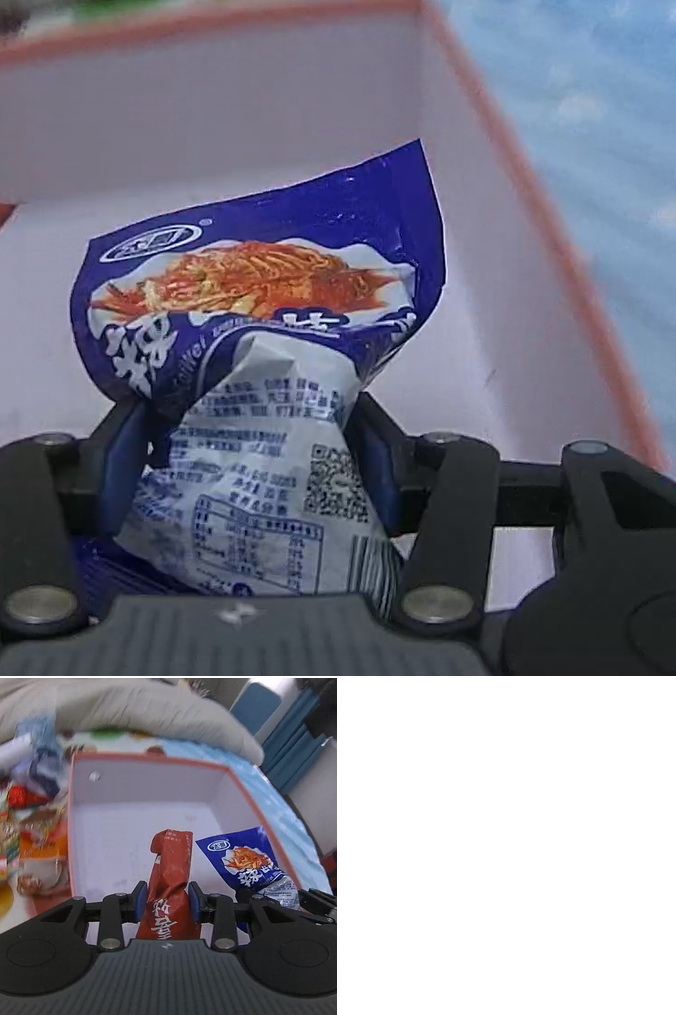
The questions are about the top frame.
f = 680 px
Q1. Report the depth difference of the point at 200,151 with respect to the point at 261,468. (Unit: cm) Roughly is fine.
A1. 27

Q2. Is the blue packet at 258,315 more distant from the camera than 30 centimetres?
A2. Nope.

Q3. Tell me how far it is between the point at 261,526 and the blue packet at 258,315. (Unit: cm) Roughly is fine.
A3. 5

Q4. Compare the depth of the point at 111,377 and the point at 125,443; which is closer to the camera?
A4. point at 125,443

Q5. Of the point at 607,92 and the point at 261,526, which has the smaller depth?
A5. point at 261,526

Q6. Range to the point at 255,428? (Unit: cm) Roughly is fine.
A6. 11

